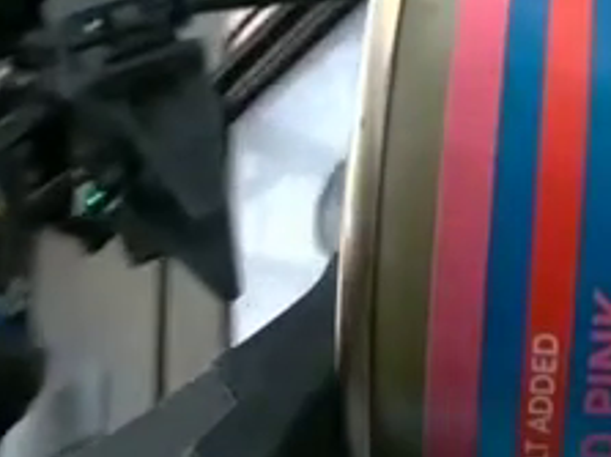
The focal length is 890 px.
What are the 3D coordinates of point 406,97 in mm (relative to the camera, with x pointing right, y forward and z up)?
(9, 77, 11)

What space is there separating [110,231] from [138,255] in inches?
0.76

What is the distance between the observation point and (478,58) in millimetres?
76

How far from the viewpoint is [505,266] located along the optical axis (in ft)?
0.244

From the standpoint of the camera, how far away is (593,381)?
0.075 m

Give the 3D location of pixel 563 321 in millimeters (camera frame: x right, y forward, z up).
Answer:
(22, 74, -8)

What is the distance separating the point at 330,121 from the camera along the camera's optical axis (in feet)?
2.634

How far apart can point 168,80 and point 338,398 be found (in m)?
0.336

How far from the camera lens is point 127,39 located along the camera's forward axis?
395mm

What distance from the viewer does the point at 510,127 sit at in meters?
0.074

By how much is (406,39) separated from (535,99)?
0.50 inches

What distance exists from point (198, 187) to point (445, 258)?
317 mm

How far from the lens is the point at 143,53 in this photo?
39.8 cm

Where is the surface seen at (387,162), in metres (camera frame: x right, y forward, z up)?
(0.007, 0.077, 0.006)

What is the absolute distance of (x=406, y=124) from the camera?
77 millimetres

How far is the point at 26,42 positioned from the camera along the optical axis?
0.459 meters
